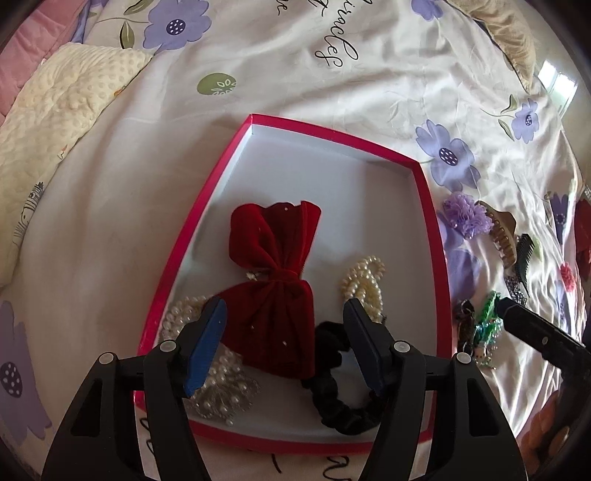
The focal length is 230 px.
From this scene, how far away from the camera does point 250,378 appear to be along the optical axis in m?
0.124

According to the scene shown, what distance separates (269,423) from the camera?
0.369 feet

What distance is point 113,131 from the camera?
0.195 meters

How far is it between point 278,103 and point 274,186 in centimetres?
13.7

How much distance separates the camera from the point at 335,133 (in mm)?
231

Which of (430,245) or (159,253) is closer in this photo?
(159,253)

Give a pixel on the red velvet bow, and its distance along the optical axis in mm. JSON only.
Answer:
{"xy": [273, 285], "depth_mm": 145}

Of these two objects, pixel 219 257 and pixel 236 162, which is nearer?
pixel 219 257

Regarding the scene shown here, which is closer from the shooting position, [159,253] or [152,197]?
[159,253]

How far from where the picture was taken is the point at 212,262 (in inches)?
6.30

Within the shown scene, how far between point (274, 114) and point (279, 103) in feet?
0.081

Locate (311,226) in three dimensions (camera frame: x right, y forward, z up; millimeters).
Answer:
(20, 170, 12)

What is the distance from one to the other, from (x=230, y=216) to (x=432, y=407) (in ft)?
0.752

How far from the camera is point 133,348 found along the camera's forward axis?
118mm

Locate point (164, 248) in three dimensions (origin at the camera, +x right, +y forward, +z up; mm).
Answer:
(-93, 159, -4)

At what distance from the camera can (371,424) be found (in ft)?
0.351

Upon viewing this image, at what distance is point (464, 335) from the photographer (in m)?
0.172

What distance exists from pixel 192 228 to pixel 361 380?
161 mm

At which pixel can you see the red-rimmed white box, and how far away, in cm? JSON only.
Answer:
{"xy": [332, 144], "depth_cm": 24.4}
